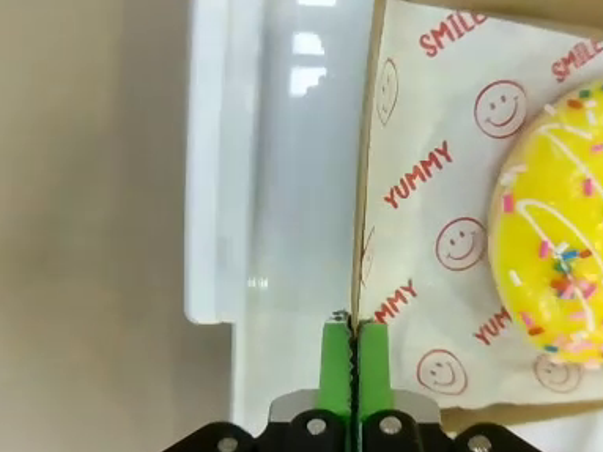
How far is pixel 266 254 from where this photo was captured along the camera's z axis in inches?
7.21

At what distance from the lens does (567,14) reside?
15.1cm

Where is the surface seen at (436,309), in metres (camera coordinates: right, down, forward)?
(0.047, 0.029, 0.192)

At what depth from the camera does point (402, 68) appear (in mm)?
162

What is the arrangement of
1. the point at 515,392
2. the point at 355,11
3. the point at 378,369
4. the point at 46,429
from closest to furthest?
the point at 378,369 < the point at 355,11 < the point at 515,392 < the point at 46,429

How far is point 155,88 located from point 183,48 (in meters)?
0.017

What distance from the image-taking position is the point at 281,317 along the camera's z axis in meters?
0.195

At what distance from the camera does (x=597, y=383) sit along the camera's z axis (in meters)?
0.179

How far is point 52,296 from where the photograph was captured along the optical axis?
0.687 ft

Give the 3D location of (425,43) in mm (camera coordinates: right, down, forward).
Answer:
(36, -54, 159)

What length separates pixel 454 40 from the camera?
0.158 meters

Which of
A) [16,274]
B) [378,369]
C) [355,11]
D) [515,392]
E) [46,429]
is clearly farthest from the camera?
[46,429]

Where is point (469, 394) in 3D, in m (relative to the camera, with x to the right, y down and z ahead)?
(0.058, 0.059, 0.188)

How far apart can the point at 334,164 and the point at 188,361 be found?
0.320 ft

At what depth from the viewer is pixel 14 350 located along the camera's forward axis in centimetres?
22.1

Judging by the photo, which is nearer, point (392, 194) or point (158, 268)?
point (392, 194)

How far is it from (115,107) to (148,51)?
2.2 centimetres

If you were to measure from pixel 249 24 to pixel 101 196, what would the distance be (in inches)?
3.37

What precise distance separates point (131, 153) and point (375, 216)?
84 mm

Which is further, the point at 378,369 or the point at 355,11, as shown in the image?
the point at 355,11

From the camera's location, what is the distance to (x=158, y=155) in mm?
186

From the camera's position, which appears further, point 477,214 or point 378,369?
point 477,214

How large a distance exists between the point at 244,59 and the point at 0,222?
12.2cm
